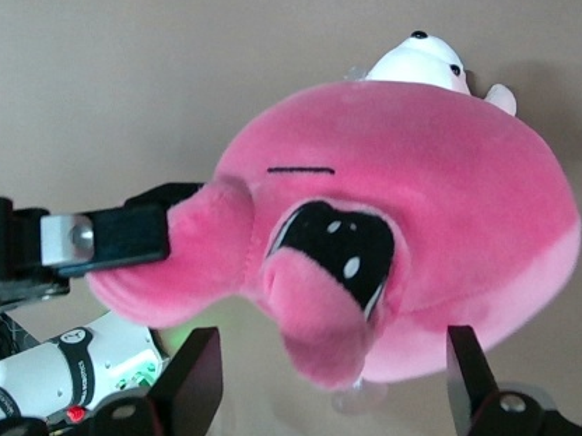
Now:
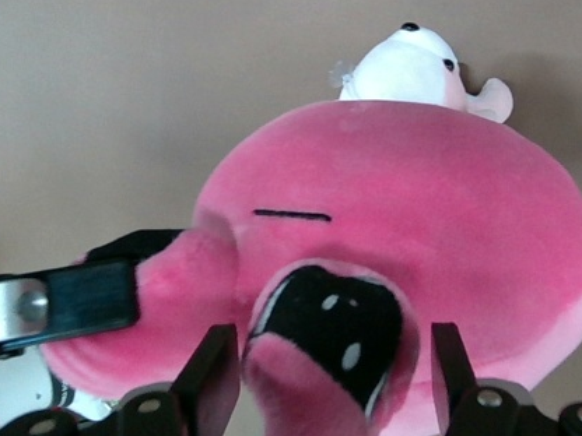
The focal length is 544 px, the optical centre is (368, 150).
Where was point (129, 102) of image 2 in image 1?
[149, 111]
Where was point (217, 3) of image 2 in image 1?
[235, 16]
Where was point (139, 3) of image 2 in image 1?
[160, 16]
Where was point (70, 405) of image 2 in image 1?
[89, 404]
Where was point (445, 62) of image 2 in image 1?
[452, 67]
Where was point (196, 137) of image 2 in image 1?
[214, 143]
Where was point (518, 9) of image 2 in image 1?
[520, 18]
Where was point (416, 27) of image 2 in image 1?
[424, 35]
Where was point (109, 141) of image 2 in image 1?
[130, 149]
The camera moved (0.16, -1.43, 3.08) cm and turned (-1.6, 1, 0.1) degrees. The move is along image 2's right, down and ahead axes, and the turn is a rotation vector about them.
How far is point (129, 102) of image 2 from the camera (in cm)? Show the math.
Same point in image 1: (149, 111)
Lens distortion: small
Corrected for the turn = (149, 111) rotated by (1.6, -1, -0.1) degrees = (137, 96)
Shift in x = 137 - 129 = 8 px, too small to triangulate
Depth ≈ 87.3 cm
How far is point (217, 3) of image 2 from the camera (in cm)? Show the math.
Same point in image 1: (235, 16)
Lens distortion: small
Corrected for the turn = (235, 16) rotated by (1.6, -1, -0.1) degrees = (224, -1)
Shift in x = 224 - 217 = 7 px, too small to triangulate
Depth ≈ 73.2 cm
